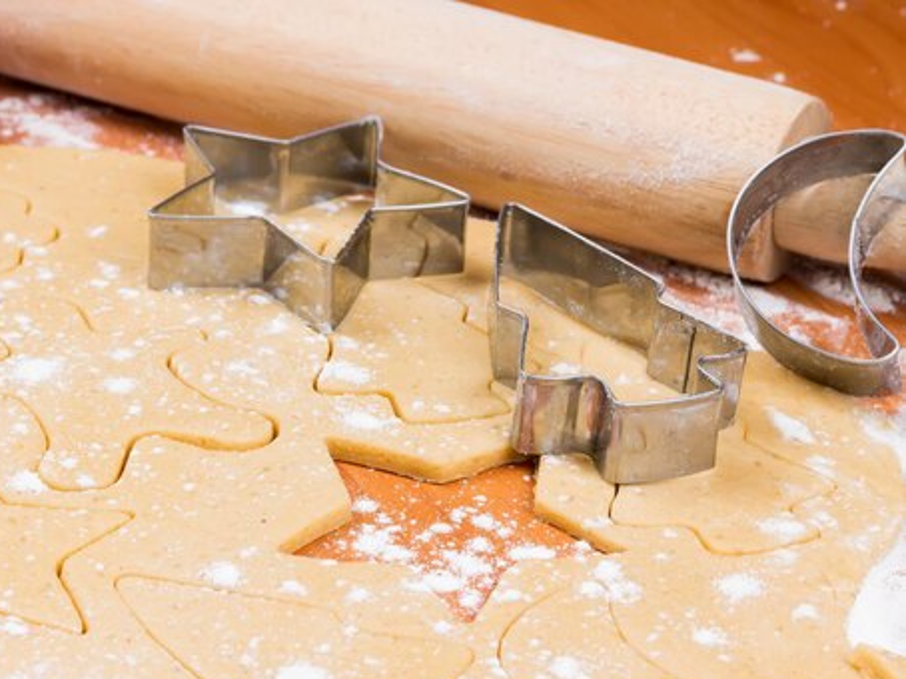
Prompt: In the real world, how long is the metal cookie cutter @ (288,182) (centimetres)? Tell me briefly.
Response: Somewhere around 6.7 cm.

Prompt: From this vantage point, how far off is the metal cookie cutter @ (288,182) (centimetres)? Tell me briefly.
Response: That's 60.4 cm.

